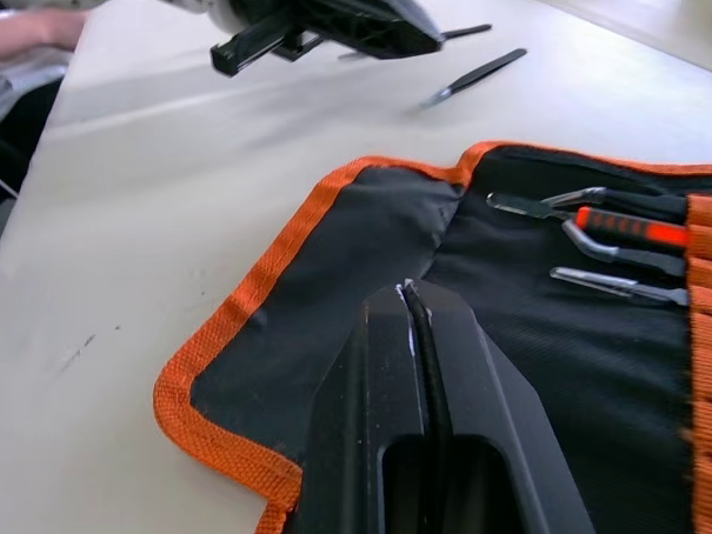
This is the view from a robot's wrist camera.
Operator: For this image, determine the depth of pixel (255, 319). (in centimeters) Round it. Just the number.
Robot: 15
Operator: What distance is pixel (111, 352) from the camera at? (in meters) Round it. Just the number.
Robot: 0.16
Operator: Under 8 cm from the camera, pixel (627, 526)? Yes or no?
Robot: No.
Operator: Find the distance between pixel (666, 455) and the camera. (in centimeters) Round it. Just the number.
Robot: 11
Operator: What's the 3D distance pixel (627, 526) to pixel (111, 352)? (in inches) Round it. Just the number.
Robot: 6
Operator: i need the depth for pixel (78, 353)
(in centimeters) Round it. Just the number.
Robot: 16
